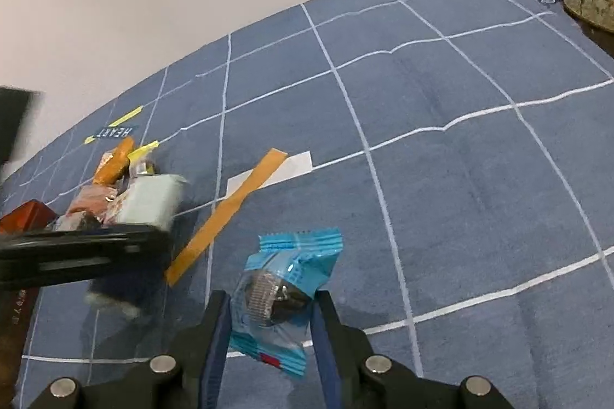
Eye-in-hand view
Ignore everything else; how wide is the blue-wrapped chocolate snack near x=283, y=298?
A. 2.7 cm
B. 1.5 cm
A. 2.7 cm
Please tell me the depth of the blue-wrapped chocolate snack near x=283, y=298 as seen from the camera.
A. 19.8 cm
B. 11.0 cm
B. 11.0 cm
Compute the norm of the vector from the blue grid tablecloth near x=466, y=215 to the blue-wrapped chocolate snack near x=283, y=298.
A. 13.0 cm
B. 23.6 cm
A. 13.0 cm
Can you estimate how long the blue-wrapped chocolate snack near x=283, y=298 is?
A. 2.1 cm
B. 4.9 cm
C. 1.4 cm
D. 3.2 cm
B. 4.9 cm
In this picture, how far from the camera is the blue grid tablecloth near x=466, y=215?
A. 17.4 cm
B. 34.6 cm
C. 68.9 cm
A. 17.4 cm
